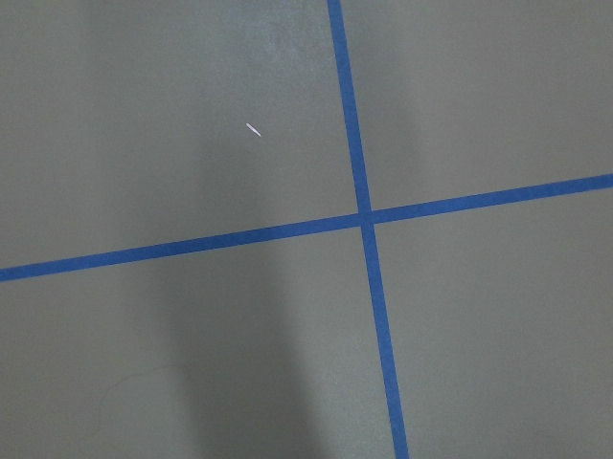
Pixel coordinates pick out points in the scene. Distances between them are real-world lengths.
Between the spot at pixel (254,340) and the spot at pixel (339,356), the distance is 3 inches.
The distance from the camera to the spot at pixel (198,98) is 13 inches.
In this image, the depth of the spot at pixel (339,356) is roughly 13 inches.
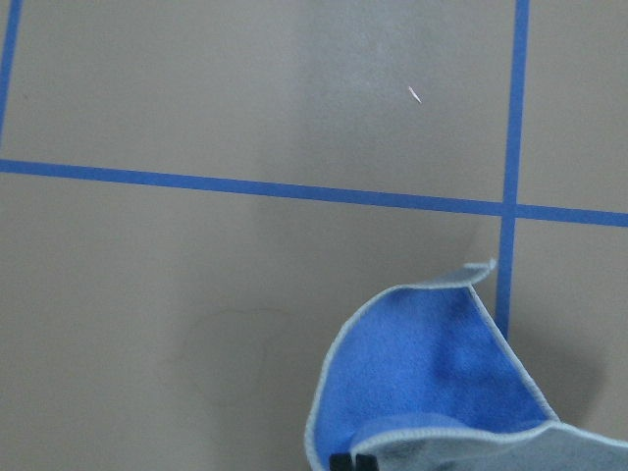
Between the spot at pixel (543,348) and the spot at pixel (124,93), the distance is 15 inches.
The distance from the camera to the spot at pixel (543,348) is 13 inches.
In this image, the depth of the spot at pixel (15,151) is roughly 14 inches.
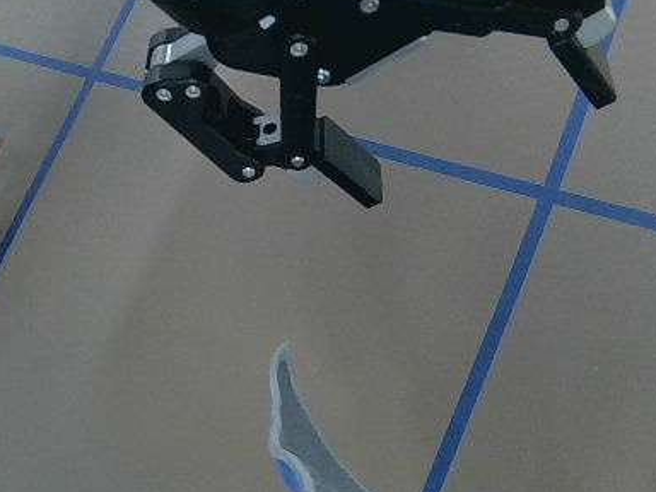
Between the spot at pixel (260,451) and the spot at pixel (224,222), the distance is 7 inches.
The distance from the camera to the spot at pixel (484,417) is 20 inches.
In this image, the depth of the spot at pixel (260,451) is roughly 21 inches.
